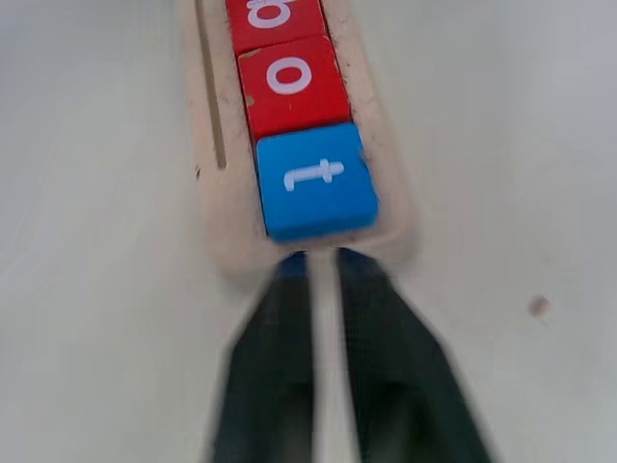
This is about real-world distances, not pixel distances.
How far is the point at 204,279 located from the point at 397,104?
9.0 cm

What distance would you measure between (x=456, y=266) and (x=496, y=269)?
12 millimetres

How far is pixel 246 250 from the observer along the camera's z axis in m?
0.111

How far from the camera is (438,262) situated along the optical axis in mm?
118

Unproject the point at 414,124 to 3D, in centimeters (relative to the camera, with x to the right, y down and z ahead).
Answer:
(3.8, -3.7, 13.2)

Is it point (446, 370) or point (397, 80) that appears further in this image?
point (397, 80)

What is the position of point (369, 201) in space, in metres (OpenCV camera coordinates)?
(0.018, -0.008, 0.104)

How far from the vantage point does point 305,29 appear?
125mm

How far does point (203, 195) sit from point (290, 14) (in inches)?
2.69

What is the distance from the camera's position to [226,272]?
125 mm

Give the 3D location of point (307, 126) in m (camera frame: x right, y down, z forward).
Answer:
(0.001, -0.031, 0.114)

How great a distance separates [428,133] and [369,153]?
2.7 centimetres

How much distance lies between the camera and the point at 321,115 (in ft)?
0.373

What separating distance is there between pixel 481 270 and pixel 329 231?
0.050m

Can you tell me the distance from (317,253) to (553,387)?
0.077 metres

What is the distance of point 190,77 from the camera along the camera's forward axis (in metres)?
0.132

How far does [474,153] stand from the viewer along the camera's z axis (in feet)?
0.417

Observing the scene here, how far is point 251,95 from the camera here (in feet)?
0.387

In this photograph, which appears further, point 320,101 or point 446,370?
point 320,101

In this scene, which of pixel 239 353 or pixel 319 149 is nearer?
pixel 239 353

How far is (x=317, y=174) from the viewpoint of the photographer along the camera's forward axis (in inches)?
4.22
